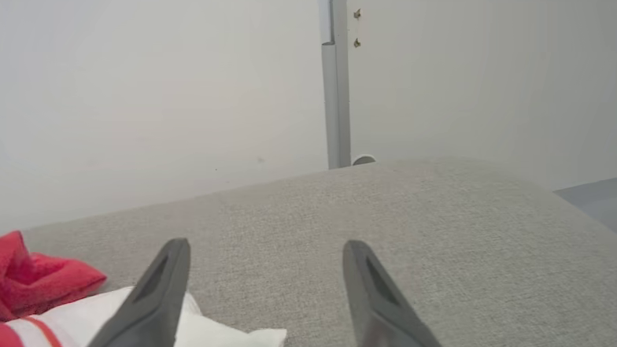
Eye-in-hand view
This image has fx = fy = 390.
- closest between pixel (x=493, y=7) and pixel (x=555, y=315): Pixel (x=555, y=315).
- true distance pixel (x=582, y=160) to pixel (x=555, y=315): 676 millimetres.
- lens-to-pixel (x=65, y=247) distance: 318 millimetres.
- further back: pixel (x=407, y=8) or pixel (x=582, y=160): Pixel (x=582, y=160).
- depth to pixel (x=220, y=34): 487 millimetres.
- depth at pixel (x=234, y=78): 512 millimetres.
